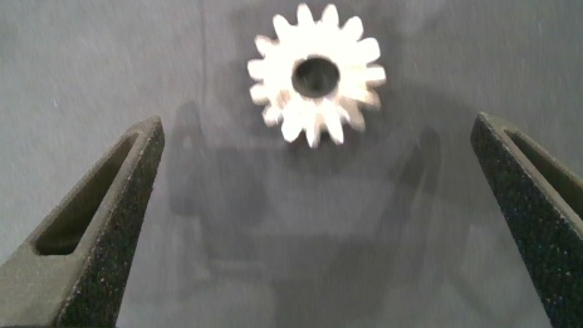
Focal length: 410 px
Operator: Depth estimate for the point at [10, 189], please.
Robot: 17.8 centimetres
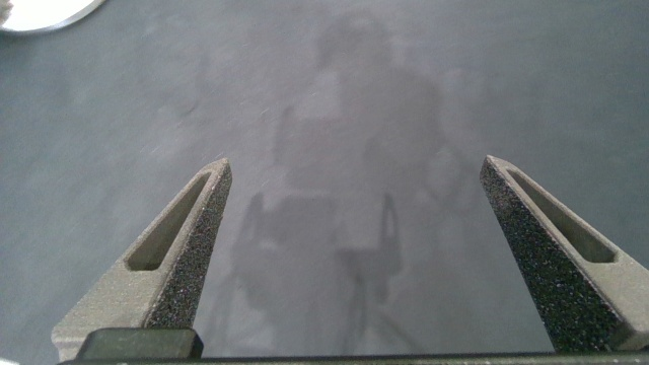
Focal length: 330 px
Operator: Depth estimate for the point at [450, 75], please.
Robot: 27.4 centimetres
